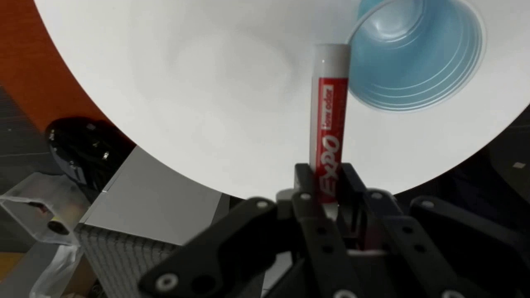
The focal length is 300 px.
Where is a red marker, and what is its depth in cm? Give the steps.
Position in the image: (332, 54)
Edge pixels: (311, 122), (344, 125)
Apparent size = √((344 − 311)² + (125 − 122)²) = 33 px
Physical size ≈ 1.6 cm
Distance = focal length × physical size / apparent size = 300 × 1.6 / 33 = 14.5 cm
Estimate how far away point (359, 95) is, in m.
0.259
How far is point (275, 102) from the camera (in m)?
0.418
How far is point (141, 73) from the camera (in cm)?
42.3
